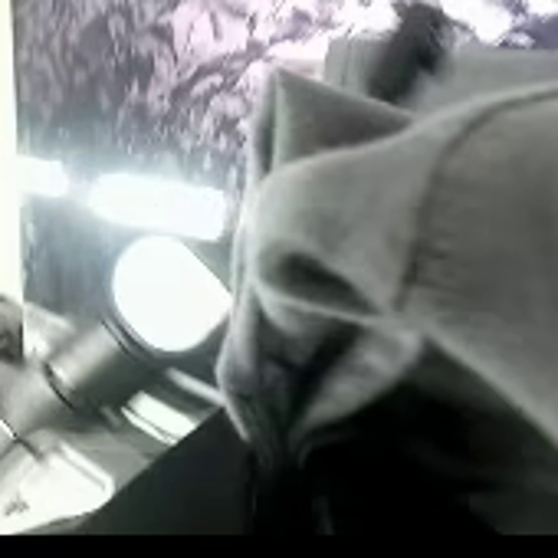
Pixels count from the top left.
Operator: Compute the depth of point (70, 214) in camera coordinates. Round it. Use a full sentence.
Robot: Along the camera's viewing axis, point (70, 214) is 0.98 metres out.
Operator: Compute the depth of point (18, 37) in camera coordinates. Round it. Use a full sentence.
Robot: Along the camera's viewing axis, point (18, 37) is 1.04 metres out.
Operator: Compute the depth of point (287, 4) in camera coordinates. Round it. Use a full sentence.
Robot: Along the camera's viewing axis, point (287, 4) is 0.62 metres out.
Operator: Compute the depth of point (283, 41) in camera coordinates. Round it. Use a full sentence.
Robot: Along the camera's viewing axis, point (283, 41) is 0.63 metres out.
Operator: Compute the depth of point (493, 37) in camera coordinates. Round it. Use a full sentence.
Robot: Along the camera's viewing axis, point (493, 37) is 0.48 metres out.
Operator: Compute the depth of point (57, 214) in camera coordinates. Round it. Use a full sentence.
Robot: Along the camera's viewing axis, point (57, 214) is 1.01 metres out.
